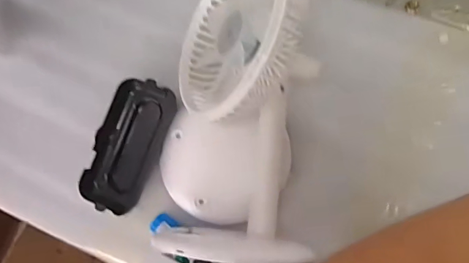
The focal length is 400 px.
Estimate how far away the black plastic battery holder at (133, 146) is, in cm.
34.1
